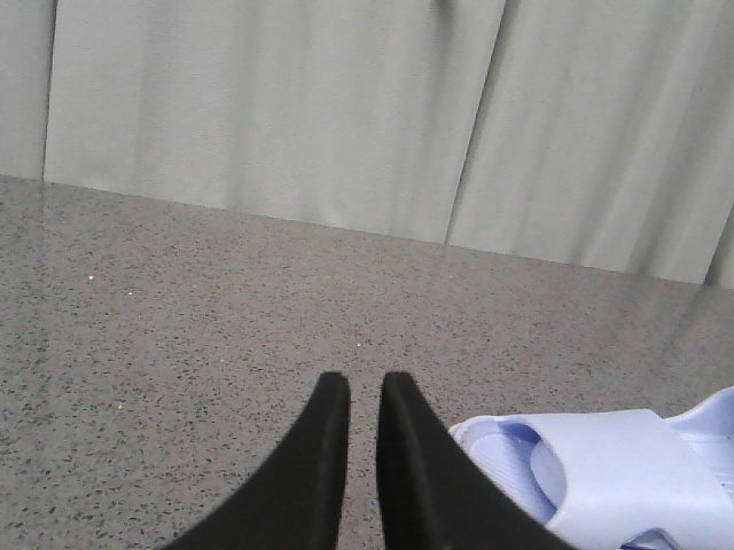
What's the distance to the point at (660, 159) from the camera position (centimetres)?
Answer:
69.2 centimetres.
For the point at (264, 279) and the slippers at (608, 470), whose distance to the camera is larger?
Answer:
The point at (264, 279).
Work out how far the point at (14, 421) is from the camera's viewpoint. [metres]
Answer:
0.276 metres.
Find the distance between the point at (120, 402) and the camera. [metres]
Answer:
0.304 metres.
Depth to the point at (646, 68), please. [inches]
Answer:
26.1 inches.
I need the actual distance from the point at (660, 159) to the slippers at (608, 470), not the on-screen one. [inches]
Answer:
20.9 inches.
